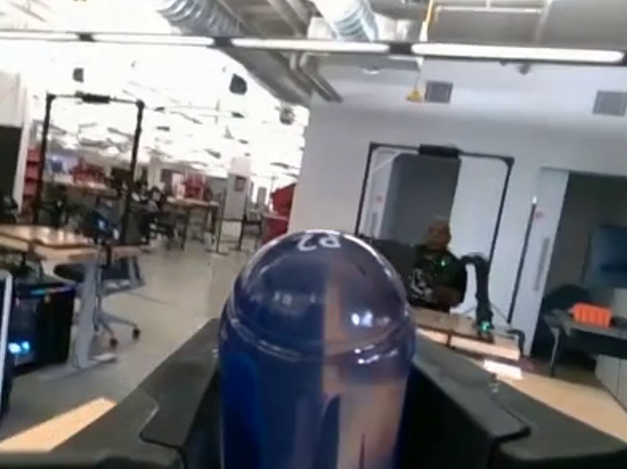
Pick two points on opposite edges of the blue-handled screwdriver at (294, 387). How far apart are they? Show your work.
Physical size ≈ 2.8 cm
Endpoints: (220, 387), (406, 387)
Apparent size = 406 - 220 = 186 px
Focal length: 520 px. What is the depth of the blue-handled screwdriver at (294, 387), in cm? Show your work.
Depth = focal length * physical size / apparent size = 520 * 2.8 / 186 = 7.8 cm
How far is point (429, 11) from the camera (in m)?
3.525
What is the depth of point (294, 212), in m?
5.030
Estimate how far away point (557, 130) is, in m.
4.270
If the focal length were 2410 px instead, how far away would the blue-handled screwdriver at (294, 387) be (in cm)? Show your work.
Depth = focal length * physical size / apparent size = 2410 * 2.8 / 186 = 36.3 cm
